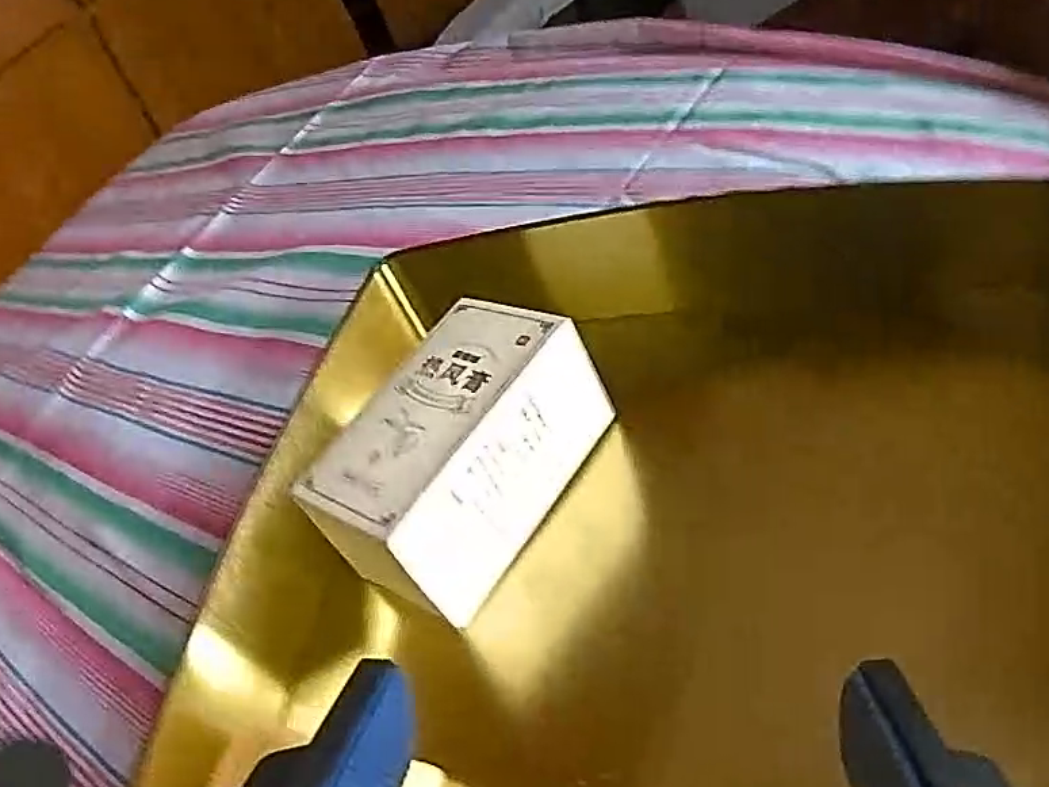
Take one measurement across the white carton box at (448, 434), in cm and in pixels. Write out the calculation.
Physical size ≈ 7.0 cm
Opposite edges: (382, 385), (550, 511)
Size in the image = sqrt((550 - 382)^2 + (511 - 385)^2) = 210 px
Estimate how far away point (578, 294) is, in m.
0.332
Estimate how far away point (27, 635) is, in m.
0.320
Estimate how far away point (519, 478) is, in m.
0.268
